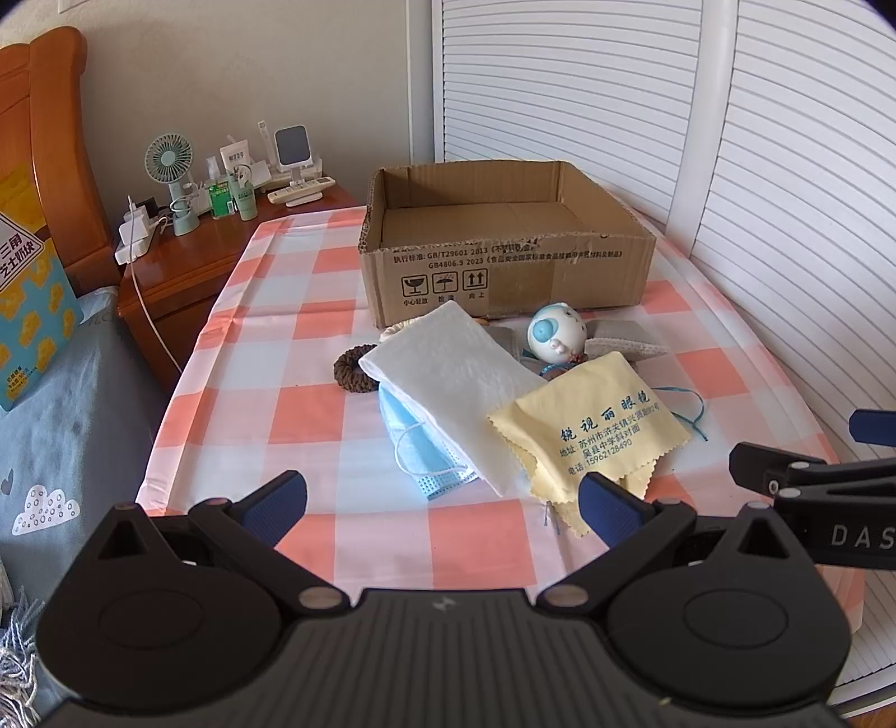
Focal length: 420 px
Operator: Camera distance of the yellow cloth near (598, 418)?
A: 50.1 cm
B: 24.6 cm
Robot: B
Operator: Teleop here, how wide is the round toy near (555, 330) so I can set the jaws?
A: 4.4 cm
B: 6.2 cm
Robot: A
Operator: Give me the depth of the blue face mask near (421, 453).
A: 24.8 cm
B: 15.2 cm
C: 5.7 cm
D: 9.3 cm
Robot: A
